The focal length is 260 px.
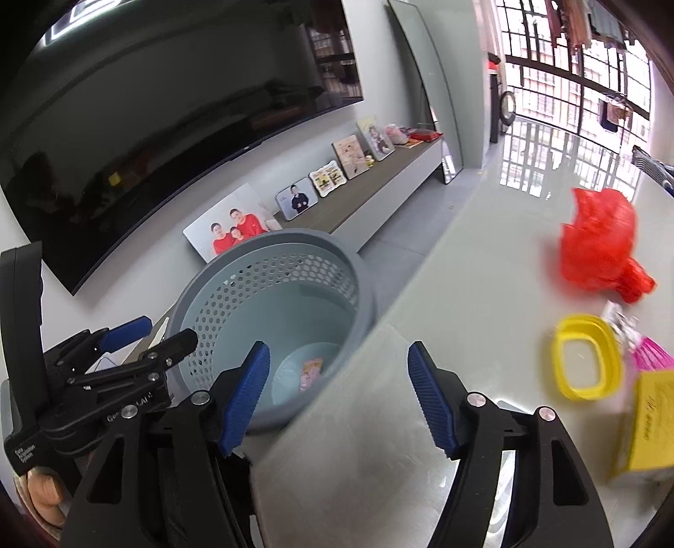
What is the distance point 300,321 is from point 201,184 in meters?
0.637

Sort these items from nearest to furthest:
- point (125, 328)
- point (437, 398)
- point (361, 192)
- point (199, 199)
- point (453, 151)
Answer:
point (437, 398) → point (125, 328) → point (199, 199) → point (361, 192) → point (453, 151)

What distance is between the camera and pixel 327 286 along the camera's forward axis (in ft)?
1.257

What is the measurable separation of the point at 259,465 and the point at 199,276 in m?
0.273

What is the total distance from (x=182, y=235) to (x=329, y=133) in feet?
2.643

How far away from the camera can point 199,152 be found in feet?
2.027

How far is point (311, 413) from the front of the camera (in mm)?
163

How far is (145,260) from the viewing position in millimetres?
672

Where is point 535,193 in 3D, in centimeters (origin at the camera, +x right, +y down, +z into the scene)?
(29.0, -13.9, 28.2)

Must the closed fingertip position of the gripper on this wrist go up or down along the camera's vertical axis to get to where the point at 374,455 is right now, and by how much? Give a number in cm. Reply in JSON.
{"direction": "down", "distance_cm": 6.8}

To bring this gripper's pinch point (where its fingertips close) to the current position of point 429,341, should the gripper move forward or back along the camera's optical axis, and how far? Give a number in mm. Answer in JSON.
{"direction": "forward", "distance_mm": 52}

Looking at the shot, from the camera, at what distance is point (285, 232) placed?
0.342 meters

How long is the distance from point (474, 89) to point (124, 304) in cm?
246.4

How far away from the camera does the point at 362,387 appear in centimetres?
16.9

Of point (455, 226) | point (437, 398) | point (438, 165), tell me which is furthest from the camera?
point (438, 165)

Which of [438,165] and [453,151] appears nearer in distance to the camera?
[438,165]

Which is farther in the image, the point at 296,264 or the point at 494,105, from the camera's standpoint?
the point at 494,105

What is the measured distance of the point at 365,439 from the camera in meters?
0.145

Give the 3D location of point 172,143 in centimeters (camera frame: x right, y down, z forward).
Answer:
(-47.3, -41.2, 53.8)

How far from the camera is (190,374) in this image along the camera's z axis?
27.1cm

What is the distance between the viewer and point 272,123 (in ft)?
2.499

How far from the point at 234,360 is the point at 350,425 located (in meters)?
0.300

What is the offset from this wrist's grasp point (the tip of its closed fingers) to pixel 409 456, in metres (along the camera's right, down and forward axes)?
(0.043, 0.067, 0.002)

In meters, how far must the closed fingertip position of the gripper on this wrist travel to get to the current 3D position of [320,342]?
0.361

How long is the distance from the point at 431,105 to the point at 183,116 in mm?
1562

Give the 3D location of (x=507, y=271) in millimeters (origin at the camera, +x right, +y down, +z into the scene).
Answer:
(159, -16, 207)

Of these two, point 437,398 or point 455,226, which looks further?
point 455,226
